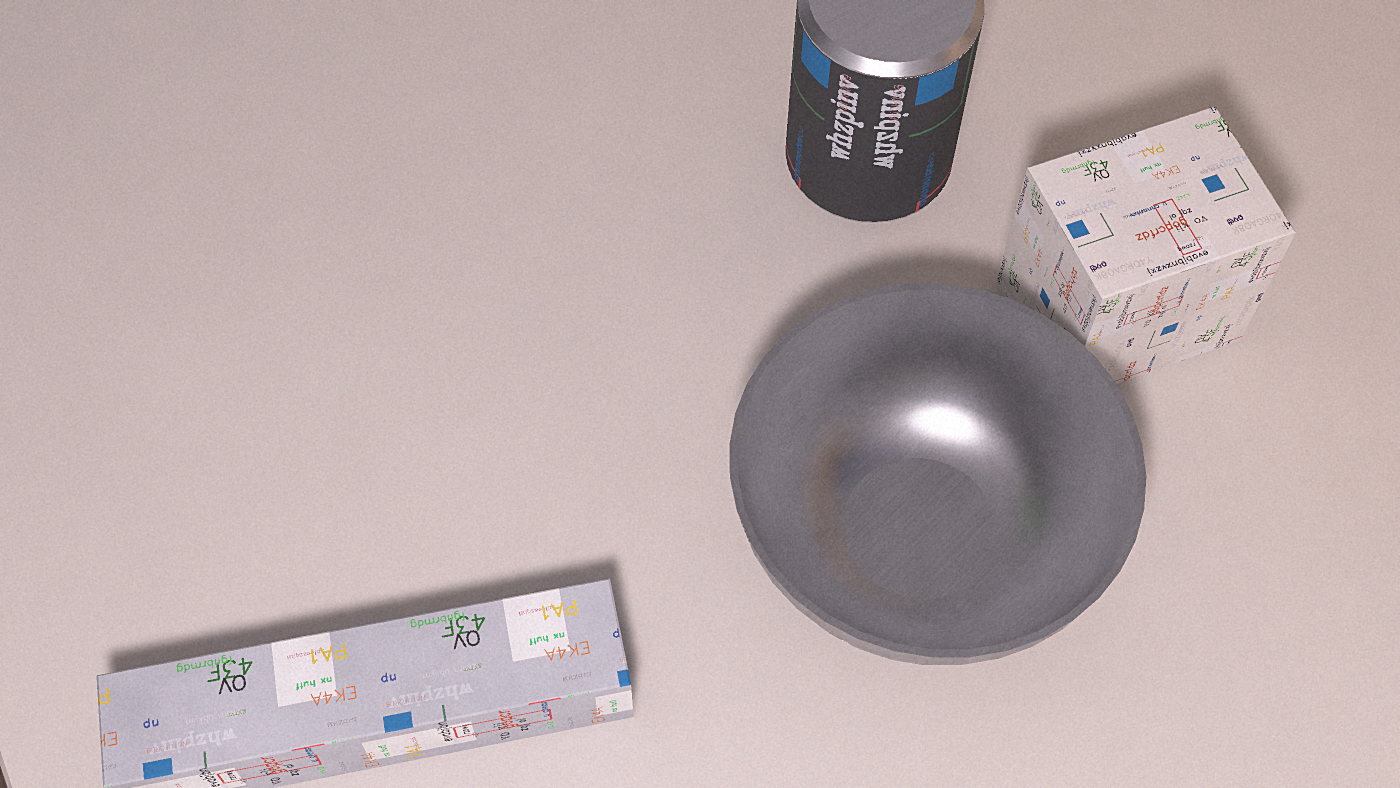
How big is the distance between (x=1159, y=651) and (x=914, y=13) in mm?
266

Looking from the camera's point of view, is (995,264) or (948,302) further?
(995,264)

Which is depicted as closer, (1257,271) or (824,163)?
(1257,271)

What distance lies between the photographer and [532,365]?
79.1 cm

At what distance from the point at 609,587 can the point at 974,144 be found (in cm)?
28.0

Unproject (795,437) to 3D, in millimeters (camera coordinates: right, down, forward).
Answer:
(38, 17, 751)

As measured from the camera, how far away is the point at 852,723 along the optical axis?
719 millimetres

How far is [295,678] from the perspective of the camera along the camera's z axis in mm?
686

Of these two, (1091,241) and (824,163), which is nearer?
(1091,241)

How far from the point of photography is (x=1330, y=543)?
2.478ft

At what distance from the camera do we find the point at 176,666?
0.688 metres

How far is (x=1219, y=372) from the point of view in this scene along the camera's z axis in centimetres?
79.2

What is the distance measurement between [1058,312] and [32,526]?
1.372 feet

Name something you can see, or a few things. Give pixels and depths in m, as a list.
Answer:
- box [368, 694]: 0.684 m

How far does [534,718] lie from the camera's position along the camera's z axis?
2.287 ft

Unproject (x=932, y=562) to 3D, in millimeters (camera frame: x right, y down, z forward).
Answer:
(92, 66, 746)

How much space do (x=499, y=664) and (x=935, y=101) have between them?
0.279 metres

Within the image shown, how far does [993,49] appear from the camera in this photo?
2.858ft
